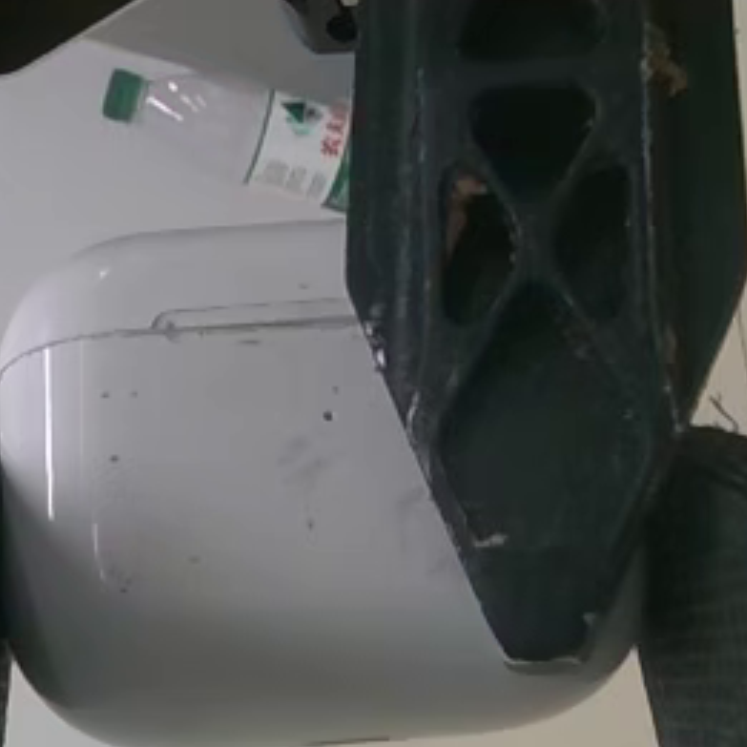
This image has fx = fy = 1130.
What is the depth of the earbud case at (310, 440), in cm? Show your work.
Physical size ~ 4.2 cm
Edges: (293, 224), (334, 744)
Apparent size = sqrt((334 - 293)**2 + (744 - 224)**2) = 522 px
Depth = focal length * physical size / apparent size = 1130 * 4.2 / 522 = 9.1 cm
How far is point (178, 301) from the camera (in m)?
0.089
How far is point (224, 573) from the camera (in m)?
0.083
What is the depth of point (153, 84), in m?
0.695
